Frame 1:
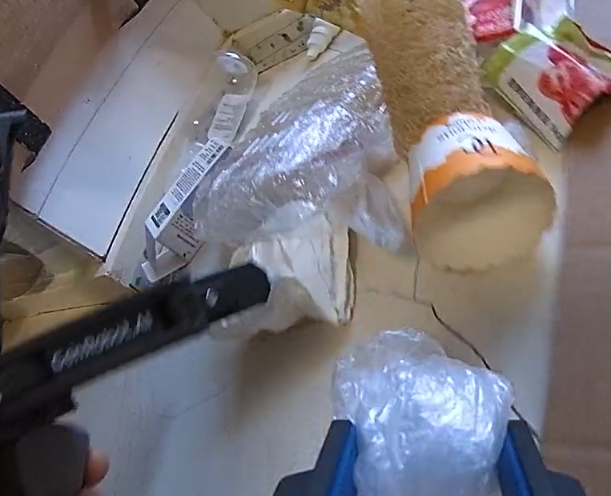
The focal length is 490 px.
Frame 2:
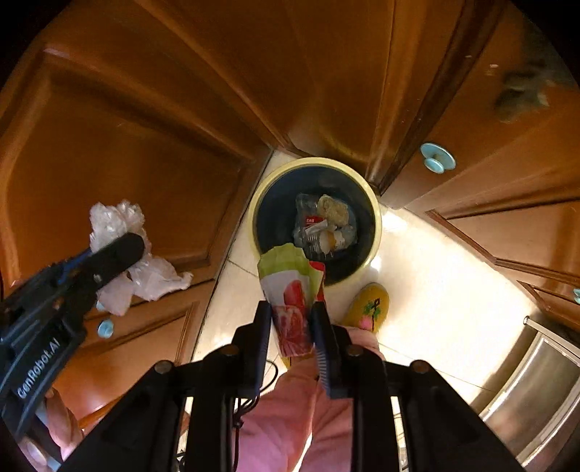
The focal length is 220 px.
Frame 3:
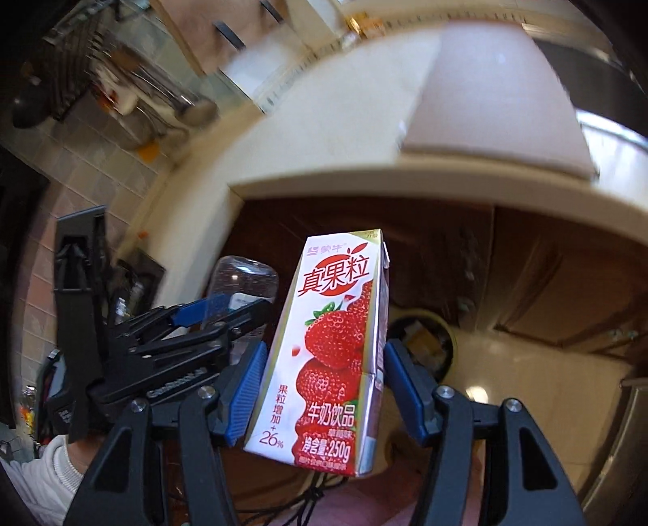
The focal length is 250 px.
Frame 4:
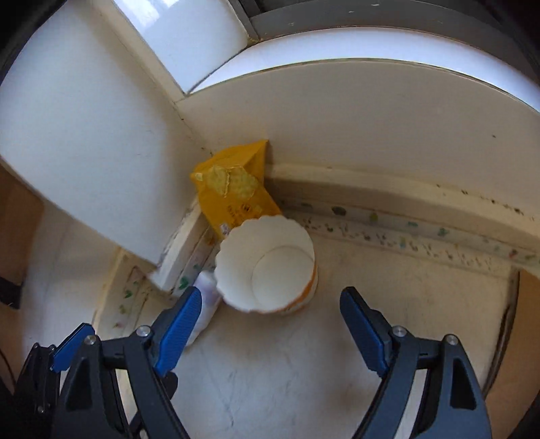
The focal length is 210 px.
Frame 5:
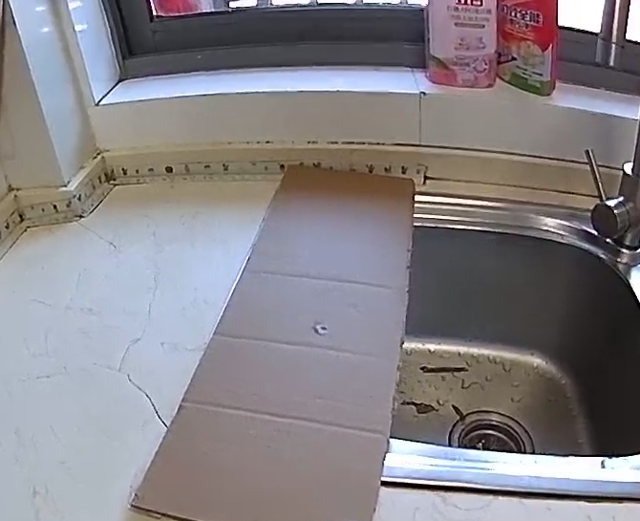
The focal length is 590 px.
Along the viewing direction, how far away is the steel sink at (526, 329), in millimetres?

744 millimetres or so.

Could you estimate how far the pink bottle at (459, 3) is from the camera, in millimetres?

Depth: 665 millimetres.

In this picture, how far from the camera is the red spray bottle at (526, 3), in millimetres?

Approximately 662 millimetres.

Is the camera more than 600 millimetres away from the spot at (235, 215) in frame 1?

no

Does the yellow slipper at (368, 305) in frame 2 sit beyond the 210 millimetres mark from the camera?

yes

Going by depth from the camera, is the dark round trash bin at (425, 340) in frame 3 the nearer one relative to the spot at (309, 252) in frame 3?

no

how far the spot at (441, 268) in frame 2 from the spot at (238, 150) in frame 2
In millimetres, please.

The distance is about 567 millimetres.

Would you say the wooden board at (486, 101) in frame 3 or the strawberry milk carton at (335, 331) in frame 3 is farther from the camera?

The wooden board, by depth.

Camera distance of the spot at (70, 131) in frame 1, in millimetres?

Around 349 millimetres.

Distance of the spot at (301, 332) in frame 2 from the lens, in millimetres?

110 millimetres or so.

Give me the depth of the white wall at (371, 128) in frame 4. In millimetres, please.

82 millimetres, roughly.

